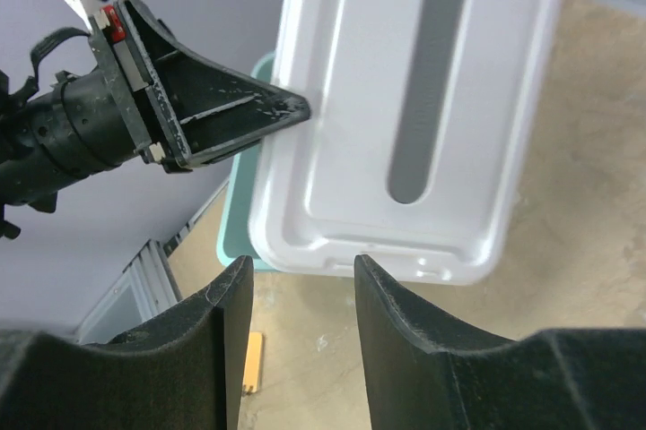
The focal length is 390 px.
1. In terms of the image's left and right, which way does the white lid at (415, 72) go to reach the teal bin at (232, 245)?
left
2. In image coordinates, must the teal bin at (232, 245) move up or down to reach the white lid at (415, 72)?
up
